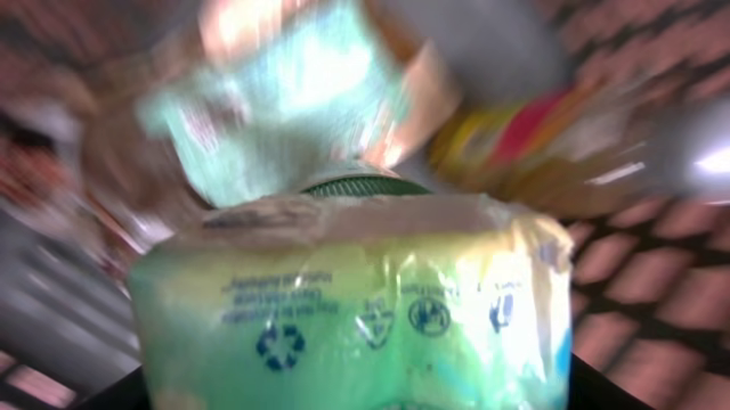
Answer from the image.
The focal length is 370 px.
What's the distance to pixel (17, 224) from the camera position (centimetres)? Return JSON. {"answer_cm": 19.5}
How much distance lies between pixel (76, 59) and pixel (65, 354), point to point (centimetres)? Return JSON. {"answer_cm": 16.4}
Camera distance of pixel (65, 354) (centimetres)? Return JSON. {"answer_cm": 21.1}
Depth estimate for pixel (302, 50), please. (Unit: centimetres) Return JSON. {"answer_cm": 19.0}
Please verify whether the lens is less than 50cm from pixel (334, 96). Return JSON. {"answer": true}
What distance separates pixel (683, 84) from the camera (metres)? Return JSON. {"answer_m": 0.198}
